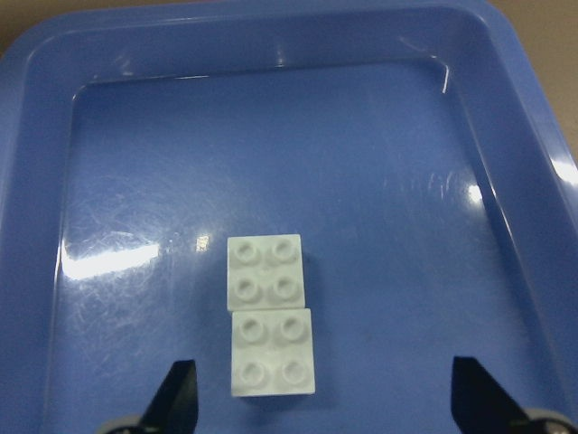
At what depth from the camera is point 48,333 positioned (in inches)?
7.15

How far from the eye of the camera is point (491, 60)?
0.731 feet

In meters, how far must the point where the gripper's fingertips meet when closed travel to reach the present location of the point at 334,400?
0.025

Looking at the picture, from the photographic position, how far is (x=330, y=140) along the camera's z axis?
0.745 ft

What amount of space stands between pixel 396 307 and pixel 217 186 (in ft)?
0.345

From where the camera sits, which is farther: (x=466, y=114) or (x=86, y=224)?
(x=466, y=114)

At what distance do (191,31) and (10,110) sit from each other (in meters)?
0.097

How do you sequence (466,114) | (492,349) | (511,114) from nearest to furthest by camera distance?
(492,349)
(511,114)
(466,114)

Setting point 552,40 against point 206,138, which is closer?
point 206,138

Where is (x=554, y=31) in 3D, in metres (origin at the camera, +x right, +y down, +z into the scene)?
(0.169, -0.119, 0.267)

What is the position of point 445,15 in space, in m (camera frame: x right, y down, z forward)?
(0.086, -0.112, 0.234)

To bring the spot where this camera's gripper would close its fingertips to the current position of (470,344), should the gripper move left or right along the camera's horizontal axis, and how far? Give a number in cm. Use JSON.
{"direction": "right", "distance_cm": 6.8}

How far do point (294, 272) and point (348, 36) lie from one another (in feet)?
0.470

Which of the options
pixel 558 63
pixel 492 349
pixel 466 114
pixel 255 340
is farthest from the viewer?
pixel 558 63

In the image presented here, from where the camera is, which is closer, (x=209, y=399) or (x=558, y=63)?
(x=209, y=399)

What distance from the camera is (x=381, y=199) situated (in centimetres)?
21.3

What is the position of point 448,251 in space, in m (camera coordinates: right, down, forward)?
(0.076, 0.017, 0.203)

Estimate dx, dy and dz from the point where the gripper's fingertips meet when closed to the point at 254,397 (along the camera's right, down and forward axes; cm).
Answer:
(-2.7, 1.7, 1.5)

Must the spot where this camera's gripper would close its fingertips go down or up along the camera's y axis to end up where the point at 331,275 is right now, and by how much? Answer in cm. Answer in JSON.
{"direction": "up", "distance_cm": 3.0}

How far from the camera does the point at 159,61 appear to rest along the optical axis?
0.764ft

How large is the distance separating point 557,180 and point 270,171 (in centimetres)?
13.4

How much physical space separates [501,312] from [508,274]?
19 mm

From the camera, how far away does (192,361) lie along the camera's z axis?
0.144 m

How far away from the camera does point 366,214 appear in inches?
8.27

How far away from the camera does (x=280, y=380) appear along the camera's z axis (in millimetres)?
159

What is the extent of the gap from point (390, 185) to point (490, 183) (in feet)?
0.173

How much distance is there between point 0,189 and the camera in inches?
7.00
